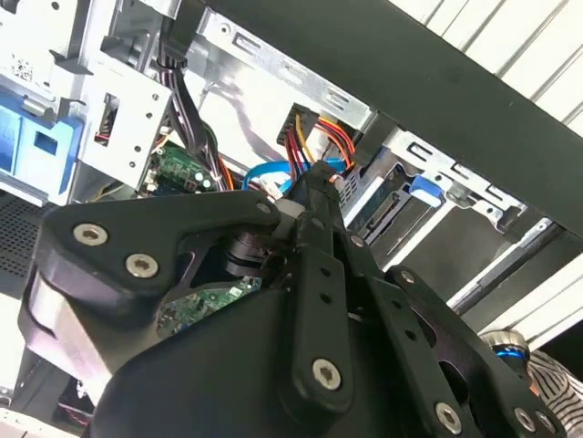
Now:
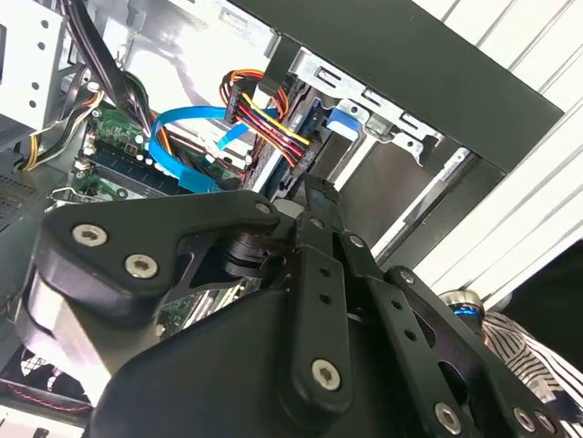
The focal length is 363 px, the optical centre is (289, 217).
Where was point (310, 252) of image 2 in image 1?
on the gripper
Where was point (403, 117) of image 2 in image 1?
[489, 189]
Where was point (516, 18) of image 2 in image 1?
[579, 69]
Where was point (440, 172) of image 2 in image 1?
[520, 240]
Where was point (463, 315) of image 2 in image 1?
[507, 356]
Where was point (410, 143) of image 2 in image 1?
[490, 210]
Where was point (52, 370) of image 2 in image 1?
hidden
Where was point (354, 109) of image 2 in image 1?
[438, 178]
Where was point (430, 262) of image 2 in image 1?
hidden
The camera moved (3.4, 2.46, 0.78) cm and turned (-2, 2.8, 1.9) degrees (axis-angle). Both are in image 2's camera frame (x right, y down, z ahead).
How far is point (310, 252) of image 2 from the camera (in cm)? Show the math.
Same point in image 1: it moves with the camera, so can't triangulate
Estimated depth ≈ 9.6 cm
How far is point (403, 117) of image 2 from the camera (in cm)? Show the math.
Same point in image 1: (489, 189)
Lens distortion: small
Corrected for the turn = (489, 189) rotated by (2, -2.8, -1.9) degrees = (466, 171)
Disparity in x = 466 - 403 = 63 px
Pixels from centre = 466 - 289 = 177 px
Depth = (focal length × move right - pixels from centre × move ahead) / disparity = (363 × 3.4 - 177 × 0.78) / 63 = (1234.2 - 138.06) / 63 = 1096.14 / 63 = 17.4 cm
